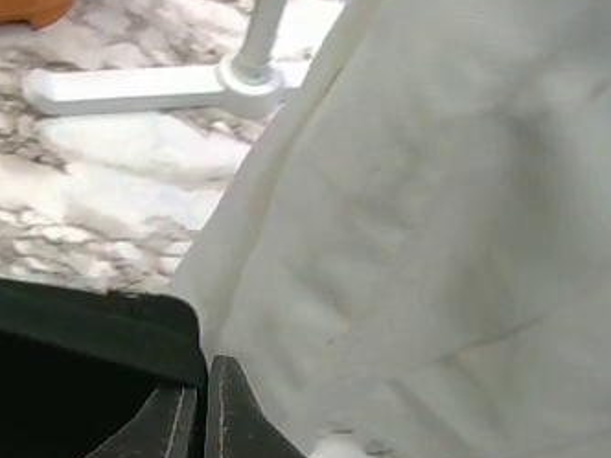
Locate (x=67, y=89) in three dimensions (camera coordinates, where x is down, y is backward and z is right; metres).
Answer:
(-0.112, -0.572, -0.191)

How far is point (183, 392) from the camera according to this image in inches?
4.59

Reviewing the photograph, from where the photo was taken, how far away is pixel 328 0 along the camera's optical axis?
74.0 centimetres

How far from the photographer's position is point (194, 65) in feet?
2.125

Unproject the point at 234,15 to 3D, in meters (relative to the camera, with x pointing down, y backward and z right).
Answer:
(-0.201, -0.694, -0.068)

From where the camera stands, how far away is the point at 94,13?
65.0 centimetres

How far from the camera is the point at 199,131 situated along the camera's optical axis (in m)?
0.609

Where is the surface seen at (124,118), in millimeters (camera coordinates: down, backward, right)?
(-91, -596, -151)

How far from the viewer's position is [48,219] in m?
0.528

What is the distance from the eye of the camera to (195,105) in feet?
2.027

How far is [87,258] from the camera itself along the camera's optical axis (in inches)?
20.46

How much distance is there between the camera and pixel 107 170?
1.854 feet
